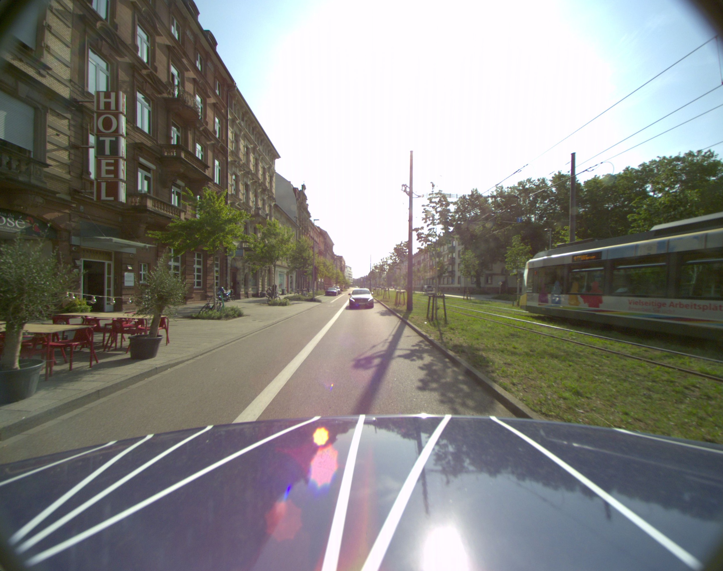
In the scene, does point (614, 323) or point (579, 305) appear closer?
point (614, 323)

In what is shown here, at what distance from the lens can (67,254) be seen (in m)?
10.0

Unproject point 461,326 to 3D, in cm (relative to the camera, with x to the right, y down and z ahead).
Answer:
(396, 154, 1017)

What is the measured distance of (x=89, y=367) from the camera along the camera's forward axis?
4955mm

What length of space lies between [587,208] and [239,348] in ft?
218

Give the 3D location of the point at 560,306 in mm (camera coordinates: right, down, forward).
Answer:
(8456, 772, 10874)

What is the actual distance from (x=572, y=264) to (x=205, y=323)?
15321mm

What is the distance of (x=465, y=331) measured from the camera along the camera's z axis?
902 centimetres

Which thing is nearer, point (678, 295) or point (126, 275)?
point (678, 295)

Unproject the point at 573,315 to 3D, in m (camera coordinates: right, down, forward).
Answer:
(8.40, 1.08, 10.12)

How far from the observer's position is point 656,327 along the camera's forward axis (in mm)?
7269

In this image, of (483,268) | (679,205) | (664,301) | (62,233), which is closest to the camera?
(664,301)

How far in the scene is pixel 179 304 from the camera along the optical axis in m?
5.46

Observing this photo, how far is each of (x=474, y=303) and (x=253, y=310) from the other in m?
19.9

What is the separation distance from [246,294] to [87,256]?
15.2m

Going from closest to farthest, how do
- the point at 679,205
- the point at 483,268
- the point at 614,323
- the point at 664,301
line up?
1. the point at 664,301
2. the point at 614,323
3. the point at 679,205
4. the point at 483,268

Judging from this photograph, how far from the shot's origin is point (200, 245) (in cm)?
1160

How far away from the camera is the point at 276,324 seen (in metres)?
11.4

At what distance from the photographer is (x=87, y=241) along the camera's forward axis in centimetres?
1047

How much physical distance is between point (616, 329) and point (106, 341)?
1431cm

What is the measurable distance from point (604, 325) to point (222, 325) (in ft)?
46.8

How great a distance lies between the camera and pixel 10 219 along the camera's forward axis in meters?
8.44

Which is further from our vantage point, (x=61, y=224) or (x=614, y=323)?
(x=61, y=224)
